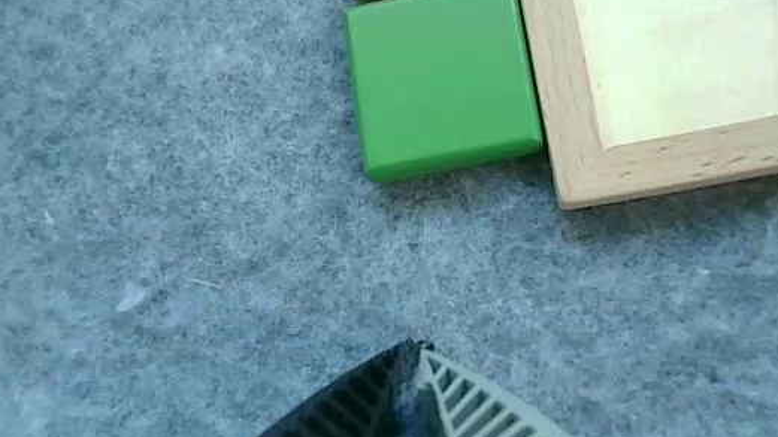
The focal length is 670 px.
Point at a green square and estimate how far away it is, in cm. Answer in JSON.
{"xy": [445, 97], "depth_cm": 12.8}
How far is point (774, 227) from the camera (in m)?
0.127
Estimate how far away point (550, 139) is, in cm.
12.5
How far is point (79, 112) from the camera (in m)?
0.148
